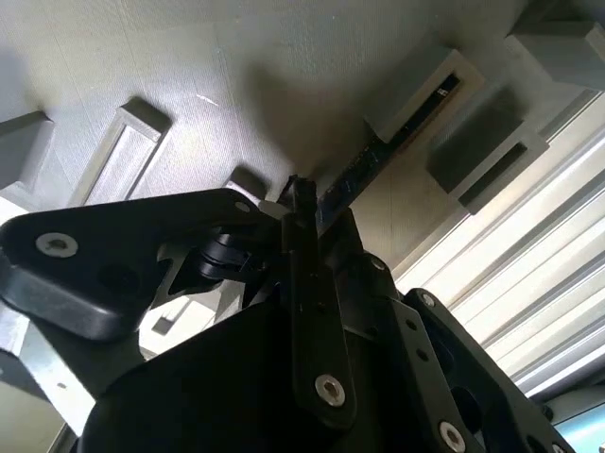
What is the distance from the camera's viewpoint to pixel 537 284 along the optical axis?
0.20 meters

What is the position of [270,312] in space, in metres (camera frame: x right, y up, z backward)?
(-0.007, -0.020, -0.084)

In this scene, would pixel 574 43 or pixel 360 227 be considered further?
pixel 360 227

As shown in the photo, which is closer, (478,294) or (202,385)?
(202,385)

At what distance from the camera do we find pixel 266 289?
10.0 centimetres

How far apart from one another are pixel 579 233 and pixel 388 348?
15.4 centimetres

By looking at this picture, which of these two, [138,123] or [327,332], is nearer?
[327,332]

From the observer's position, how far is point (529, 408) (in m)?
0.09

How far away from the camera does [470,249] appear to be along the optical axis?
185 millimetres

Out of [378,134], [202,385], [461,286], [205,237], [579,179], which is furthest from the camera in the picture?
[461,286]

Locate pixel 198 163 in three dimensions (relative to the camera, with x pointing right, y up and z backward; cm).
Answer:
(-4.2, 2.6, -15.4)

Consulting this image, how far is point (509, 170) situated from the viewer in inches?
5.29

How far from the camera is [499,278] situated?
0.638ft

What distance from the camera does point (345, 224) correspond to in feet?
0.45

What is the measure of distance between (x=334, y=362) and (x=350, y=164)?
0.323 ft

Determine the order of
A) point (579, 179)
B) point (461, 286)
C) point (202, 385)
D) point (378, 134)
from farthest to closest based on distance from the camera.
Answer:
point (461, 286) → point (579, 179) → point (378, 134) → point (202, 385)

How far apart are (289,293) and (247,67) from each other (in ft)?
0.30

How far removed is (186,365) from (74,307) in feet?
0.07

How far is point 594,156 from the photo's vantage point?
0.16m

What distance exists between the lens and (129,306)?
0.219 feet

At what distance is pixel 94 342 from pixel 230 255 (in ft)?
0.15

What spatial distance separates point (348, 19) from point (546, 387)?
250 millimetres

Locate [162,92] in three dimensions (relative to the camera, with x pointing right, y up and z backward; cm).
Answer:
(-5.3, 5.1, -14.0)
